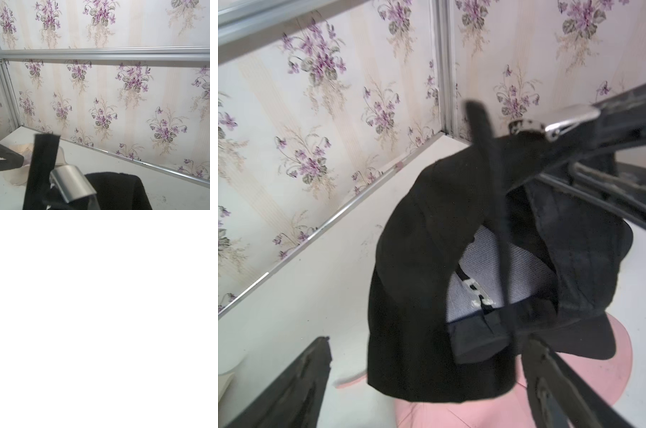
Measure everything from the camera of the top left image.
what length is the metal buckle at pixel x=71, y=184
Measure in cm. Say it as you would aloud.
Two centimetres
Depth of the metal buckle at pixel x=71, y=184 from the viewer? Measure in cm. Say it as you would aloud.
Nine centimetres
Is the metal buckle at pixel x=71, y=184 more than 3 centimetres wide, edge to edge? True or false?
False
